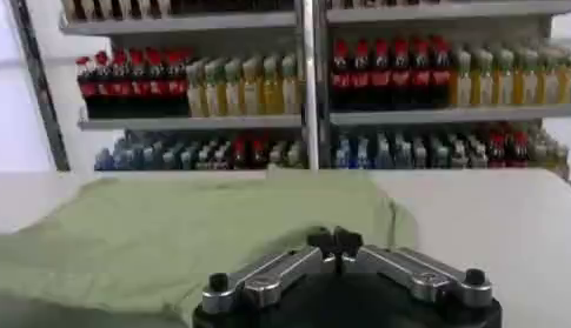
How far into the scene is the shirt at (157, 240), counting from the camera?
56.2 cm
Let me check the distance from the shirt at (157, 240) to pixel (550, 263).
50.6 cm
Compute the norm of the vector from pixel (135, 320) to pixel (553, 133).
192.4 cm
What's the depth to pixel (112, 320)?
41.7 cm
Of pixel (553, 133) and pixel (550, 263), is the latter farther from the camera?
no
